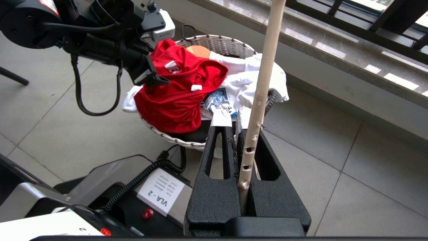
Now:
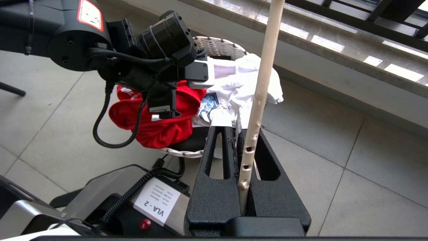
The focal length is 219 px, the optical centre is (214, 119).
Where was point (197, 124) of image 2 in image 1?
[206, 117]
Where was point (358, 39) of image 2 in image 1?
[359, 48]
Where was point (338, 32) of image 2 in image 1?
[341, 40]
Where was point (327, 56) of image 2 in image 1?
[330, 62]
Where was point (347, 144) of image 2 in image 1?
[344, 149]
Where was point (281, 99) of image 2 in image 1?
[287, 98]
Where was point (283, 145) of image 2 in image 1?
[283, 147]
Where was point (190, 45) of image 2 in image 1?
moved
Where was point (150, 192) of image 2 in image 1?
[154, 182]
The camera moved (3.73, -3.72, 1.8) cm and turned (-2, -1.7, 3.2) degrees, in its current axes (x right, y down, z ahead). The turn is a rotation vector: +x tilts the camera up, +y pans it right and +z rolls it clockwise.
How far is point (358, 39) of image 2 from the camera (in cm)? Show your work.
Match in image 1: (359, 48)
Lens distortion: small
Corrected for the turn = (359, 48) rotated by (2, 1.7, -3.2) degrees = (366, 29)
Parallax in y = 29 - 39 = -10 px
Pixels from centre = 29 - 119 = -90 px
Depth = (focal length * move down - pixels from centre * move ahead) / parallax = (219 * (-3.72) - (-90) * 1.8) / (-10) = (-814.68 - (-162)) / (-10) = -652.68 / (-10) = 65.3 cm
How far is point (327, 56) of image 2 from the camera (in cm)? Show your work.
Match in image 1: (330, 62)
Lens distortion: small
Corrected for the turn = (330, 62) rotated by (2, 1.7, -3.2) degrees = (336, 46)
Parallax in y = 46 - 56 = -10 px
Pixels from centre = 46 - 119 = -73 px
Depth = (focal length * move down - pixels from centre * move ahead) / parallax = (219 * (-3.72) - (-73) * 1.8) / (-10) = (-814.68 - (-131.4)) / (-10) = -683.28 / (-10) = 68.3 cm
